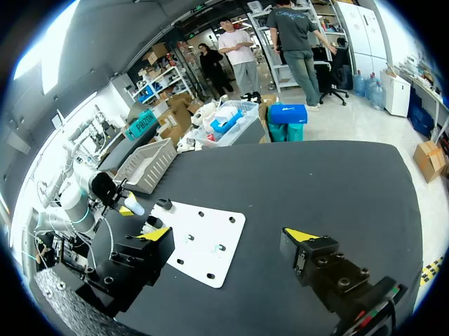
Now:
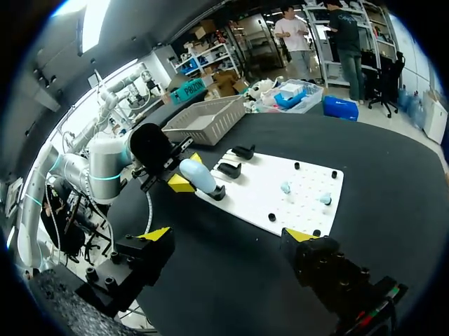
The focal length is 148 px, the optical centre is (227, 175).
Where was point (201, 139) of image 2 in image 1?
[139, 189]
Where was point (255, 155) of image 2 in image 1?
[173, 204]
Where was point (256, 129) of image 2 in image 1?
[181, 173]
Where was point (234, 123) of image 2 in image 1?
[166, 168]
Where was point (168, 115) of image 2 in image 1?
[122, 156]
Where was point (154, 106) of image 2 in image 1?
[117, 140]
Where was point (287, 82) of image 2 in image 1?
[223, 106]
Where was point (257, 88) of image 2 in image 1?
[199, 115]
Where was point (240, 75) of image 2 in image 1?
[193, 96]
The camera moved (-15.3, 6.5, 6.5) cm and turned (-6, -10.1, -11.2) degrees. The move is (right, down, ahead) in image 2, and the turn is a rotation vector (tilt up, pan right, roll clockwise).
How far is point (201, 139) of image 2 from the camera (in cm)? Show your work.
Same point in image 1: (139, 189)
Lens distortion: too large to triangulate
Depth ≈ 48.0 cm
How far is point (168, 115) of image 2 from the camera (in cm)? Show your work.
Same point in image 1: (122, 156)
Lens distortion: too large to triangulate
Depth ≈ 123.5 cm
